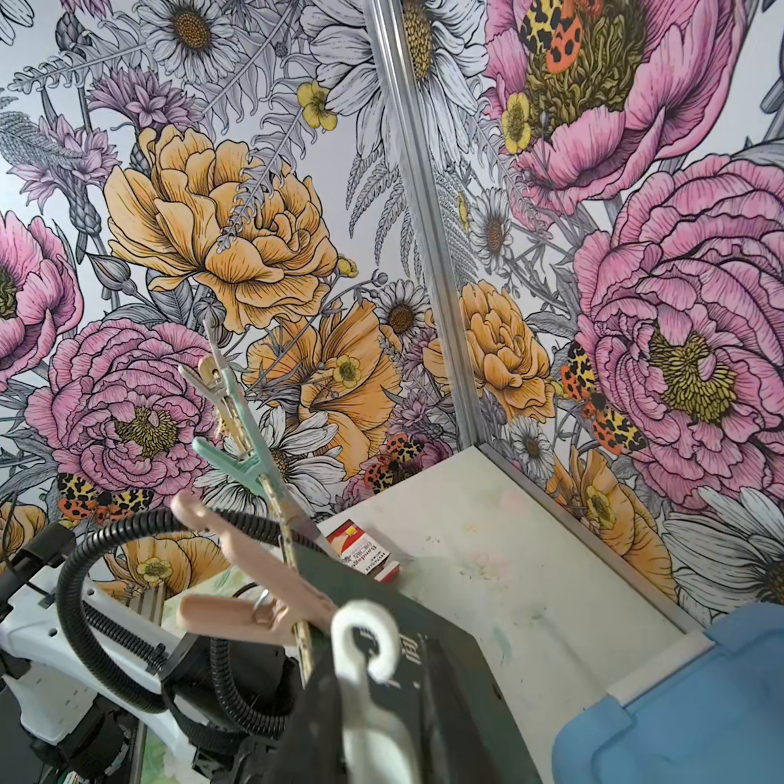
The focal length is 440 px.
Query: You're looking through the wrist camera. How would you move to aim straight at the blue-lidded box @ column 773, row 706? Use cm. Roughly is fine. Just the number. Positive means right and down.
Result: 28, 23
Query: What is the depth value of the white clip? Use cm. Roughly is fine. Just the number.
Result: 8
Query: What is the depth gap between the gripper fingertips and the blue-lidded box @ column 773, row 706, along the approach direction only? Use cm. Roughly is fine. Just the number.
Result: 13
